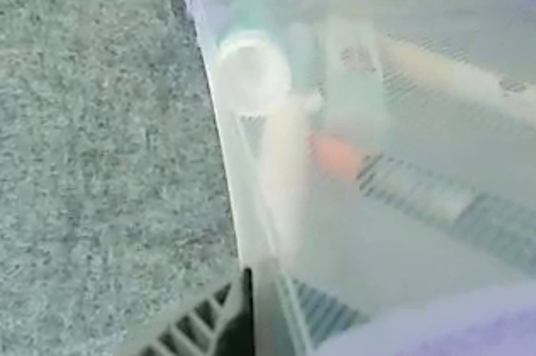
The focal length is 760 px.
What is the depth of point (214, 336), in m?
0.116
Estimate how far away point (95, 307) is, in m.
0.263
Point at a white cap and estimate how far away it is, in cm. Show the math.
Position in the image: (253, 75)
Endpoints: (224, 100), (277, 47)
Span in the image = √((277 - 224)² + (100 - 47)²) = 75 px
Actual span ≈ 2.6 cm
Depth = focal length · actual span / span in the image = 760 · 2.6 / 75 = 26.3 cm
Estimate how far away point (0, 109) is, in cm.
26.5
